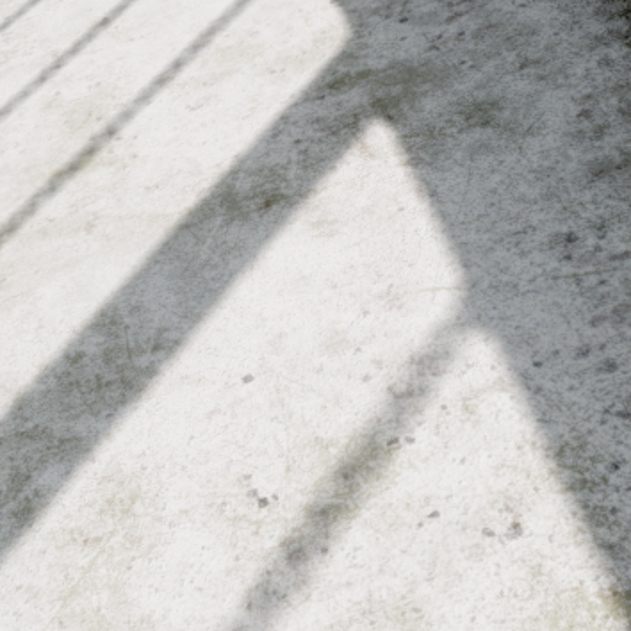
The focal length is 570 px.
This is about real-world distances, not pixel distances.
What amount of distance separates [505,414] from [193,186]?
1.03 metres

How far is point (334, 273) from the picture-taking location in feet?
4.59

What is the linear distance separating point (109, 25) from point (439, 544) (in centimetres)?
223

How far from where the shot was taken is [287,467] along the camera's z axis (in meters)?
1.12

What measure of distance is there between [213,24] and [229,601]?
1954mm

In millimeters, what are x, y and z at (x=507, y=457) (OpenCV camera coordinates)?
(342, 266, 1098)

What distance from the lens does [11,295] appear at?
4.89 ft

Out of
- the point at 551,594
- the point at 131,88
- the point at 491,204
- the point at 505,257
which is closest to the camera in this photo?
the point at 551,594

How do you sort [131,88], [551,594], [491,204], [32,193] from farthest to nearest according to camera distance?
1. [131,88]
2. [32,193]
3. [491,204]
4. [551,594]

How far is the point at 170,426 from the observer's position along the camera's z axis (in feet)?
3.94

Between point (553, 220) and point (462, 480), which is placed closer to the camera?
point (462, 480)

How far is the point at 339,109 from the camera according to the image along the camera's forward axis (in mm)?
1748

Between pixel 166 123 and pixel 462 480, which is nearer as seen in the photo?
pixel 462 480

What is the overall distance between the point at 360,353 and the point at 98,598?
0.73 metres

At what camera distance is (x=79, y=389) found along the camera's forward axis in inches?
50.5

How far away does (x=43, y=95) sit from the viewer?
6.72 feet

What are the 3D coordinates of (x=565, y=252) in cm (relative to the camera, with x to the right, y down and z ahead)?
(52, -13, 136)

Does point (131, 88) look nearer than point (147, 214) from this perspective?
No

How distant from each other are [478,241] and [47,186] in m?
1.28

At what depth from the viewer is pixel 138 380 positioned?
1.28m

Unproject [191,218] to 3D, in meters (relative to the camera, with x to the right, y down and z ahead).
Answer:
(-0.35, -0.26, 1.57)

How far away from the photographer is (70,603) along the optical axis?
997 mm

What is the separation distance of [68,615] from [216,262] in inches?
34.7
